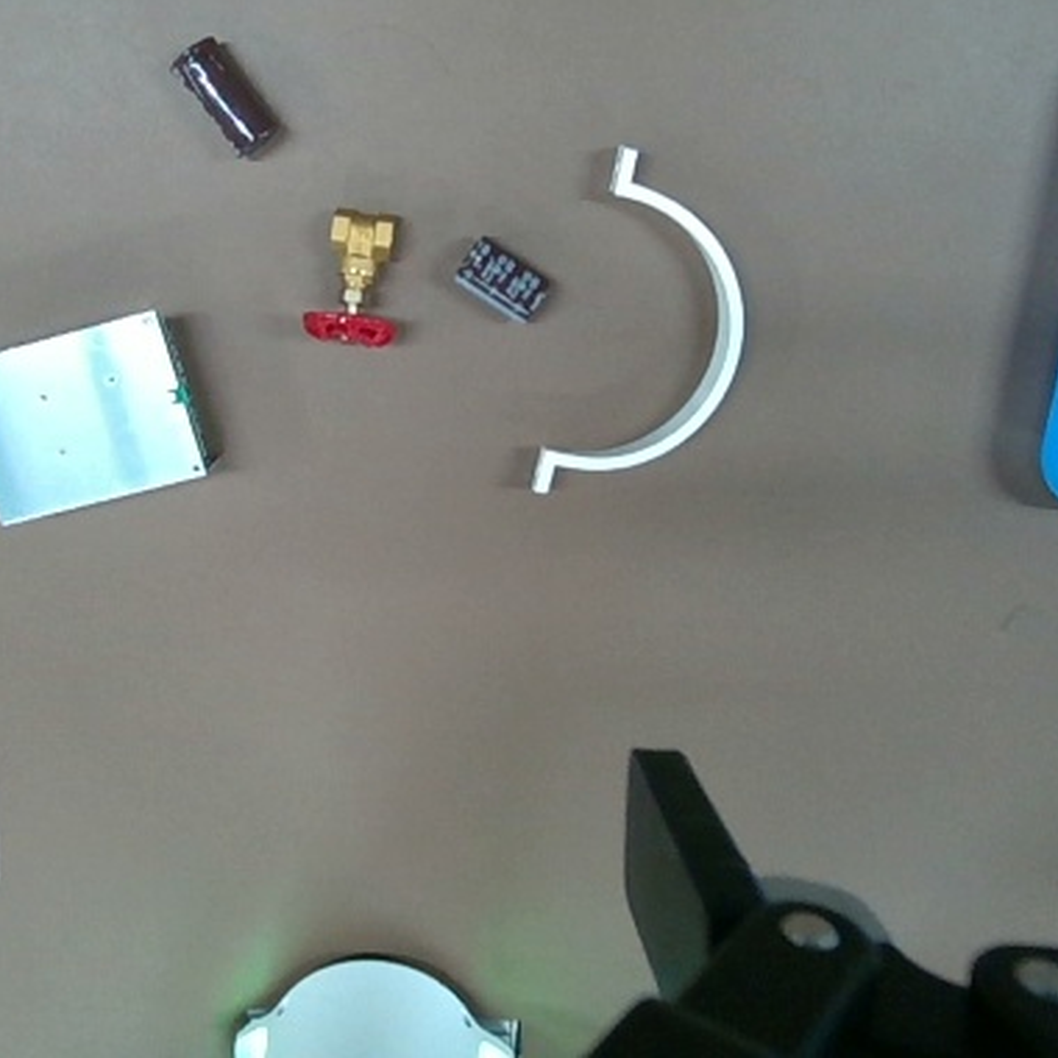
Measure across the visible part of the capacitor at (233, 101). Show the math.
True size ≈ 6.8 cm
Edges: (189, 46), (269, 146)
Size in pixels = √((269 − 189)² + (146 − 46)²) = 128 px
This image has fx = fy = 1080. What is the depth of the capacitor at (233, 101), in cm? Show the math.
Depth = focal length × true size ÷ size in pixels = 1080 × 6.8 ÷ 128 = 57.4 cm
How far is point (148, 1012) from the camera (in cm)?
74.2
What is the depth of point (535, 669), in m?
0.668
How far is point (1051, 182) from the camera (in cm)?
58.7
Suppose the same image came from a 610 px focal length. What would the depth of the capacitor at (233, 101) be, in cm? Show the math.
Depth = focal length × true size ÷ size in pixels = 610 × 6.8 ÷ 128 = 32.4 cm
